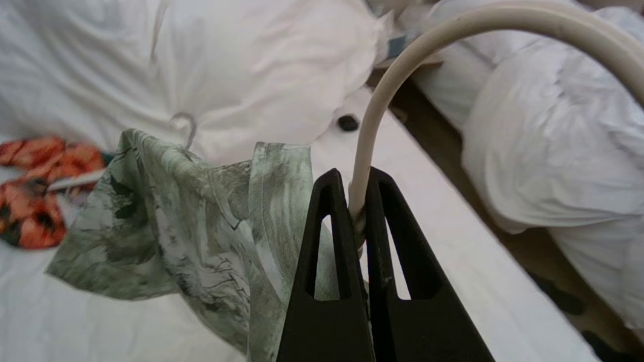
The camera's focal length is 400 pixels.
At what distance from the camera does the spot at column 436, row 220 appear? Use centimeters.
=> 89.8
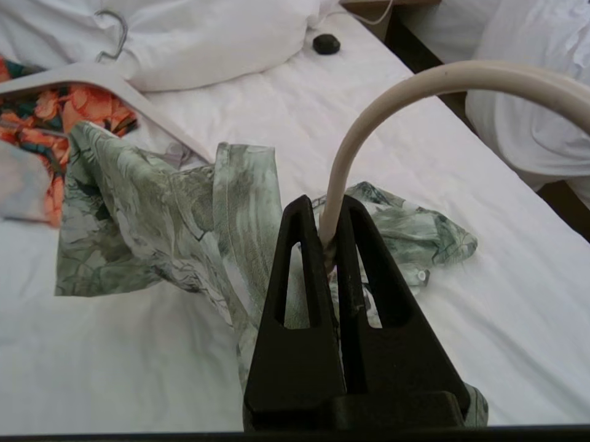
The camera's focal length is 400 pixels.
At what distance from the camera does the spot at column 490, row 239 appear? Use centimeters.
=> 57.6
